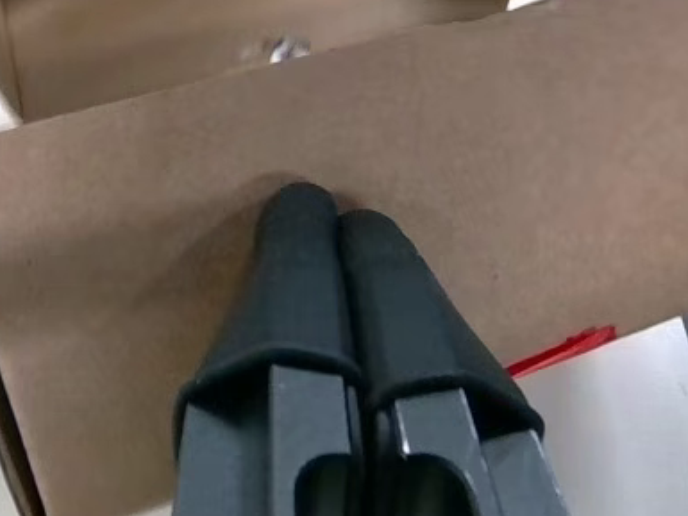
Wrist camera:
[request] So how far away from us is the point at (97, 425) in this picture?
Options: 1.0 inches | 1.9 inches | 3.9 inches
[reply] 3.9 inches
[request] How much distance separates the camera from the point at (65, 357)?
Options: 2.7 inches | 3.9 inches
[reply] 3.9 inches
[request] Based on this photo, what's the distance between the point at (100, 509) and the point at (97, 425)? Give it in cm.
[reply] 1.2 centimetres
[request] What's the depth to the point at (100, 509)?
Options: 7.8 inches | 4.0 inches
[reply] 4.0 inches
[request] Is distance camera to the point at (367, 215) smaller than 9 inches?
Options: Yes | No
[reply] Yes
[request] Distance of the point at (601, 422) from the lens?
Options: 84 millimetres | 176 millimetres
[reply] 176 millimetres
